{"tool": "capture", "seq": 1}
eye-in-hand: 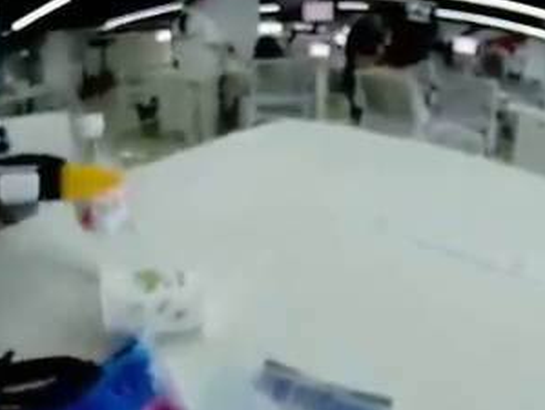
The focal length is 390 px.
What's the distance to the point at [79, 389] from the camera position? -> 21.1 cm.
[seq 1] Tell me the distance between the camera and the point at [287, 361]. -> About 28.6 cm.
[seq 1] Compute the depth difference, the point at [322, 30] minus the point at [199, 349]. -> The point at [322, 30] sits 308.9 cm further back.
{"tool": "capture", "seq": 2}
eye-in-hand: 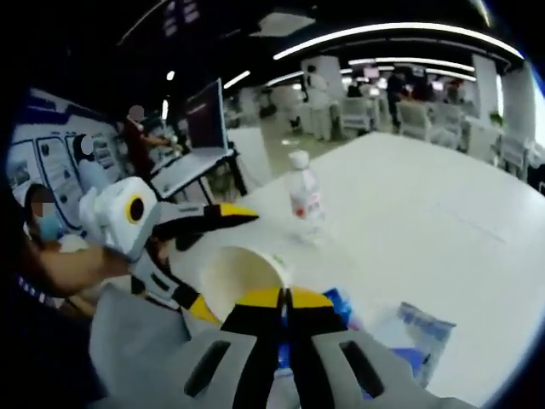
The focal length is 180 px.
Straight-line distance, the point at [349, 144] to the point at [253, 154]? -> Roughly 140.5 cm.
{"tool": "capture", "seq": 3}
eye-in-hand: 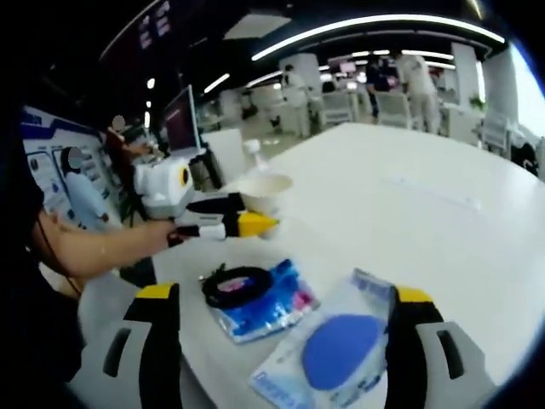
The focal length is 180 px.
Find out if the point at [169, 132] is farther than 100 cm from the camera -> no
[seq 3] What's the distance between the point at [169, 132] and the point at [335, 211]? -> ~78.4 cm
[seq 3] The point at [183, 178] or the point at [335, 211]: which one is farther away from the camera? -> The point at [335, 211] is the more distant one.
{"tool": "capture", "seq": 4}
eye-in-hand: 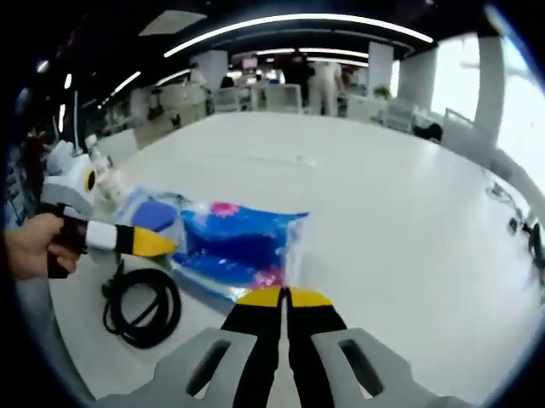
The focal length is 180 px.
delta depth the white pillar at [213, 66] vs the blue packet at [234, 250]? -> It's 297.8 cm deeper.
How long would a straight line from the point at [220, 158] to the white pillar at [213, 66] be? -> Just about 449.3 cm.
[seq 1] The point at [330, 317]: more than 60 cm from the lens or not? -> no
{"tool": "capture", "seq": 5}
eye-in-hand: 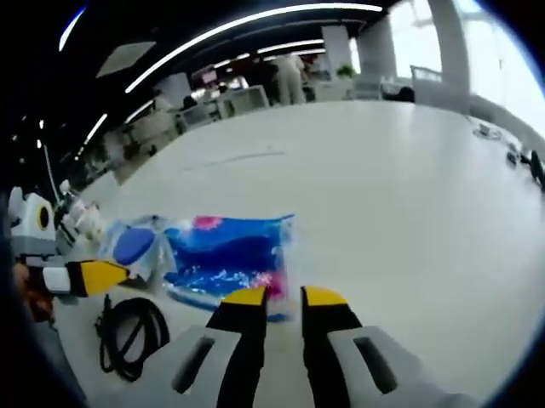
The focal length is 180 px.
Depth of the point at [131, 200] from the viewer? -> The point at [131, 200] sits about 37.6 cm away.
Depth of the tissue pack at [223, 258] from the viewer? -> It's roughly 14.9 cm from the lens.
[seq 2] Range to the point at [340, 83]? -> Its depth is about 381.6 cm.
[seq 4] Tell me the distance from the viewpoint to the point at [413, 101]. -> 280.5 cm.
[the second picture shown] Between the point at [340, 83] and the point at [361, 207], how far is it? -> About 496.8 cm.
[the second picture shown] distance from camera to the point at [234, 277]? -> Close to 13.7 cm.
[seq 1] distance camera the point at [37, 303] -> Approximately 35.1 cm.
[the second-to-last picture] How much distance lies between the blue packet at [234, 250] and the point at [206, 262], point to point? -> Straight line: 3.5 cm.
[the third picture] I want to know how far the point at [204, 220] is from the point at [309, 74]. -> That's roughly 520.4 cm.
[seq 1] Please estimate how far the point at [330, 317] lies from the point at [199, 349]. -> It comes to 12.1 cm.
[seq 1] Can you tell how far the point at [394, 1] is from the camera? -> Depth: 285.3 cm.
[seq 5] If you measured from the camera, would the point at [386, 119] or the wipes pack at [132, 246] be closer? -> The wipes pack at [132, 246].
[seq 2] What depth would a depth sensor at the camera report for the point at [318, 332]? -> I'd estimate 6.0 cm.
